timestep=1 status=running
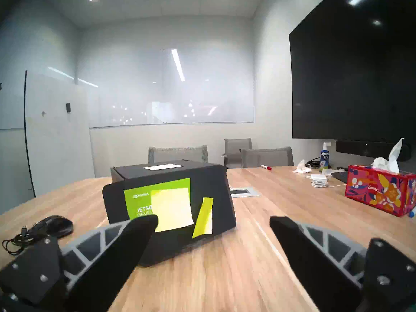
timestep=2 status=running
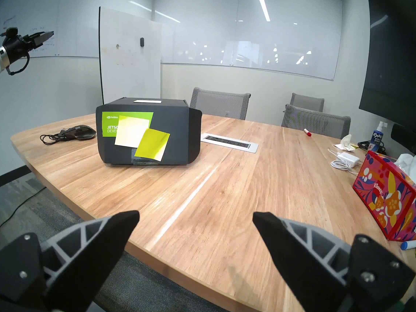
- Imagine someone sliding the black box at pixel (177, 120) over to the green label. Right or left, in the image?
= left
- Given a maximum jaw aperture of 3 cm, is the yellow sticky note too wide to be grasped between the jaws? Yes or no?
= yes
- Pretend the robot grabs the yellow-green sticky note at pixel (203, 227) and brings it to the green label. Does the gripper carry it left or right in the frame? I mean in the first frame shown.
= left
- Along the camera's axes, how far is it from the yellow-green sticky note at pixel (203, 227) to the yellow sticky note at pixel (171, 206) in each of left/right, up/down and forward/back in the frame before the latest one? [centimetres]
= left: 5.9 / up: 5.0 / back: 3.0
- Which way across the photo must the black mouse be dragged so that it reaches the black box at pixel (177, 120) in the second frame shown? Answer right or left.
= right
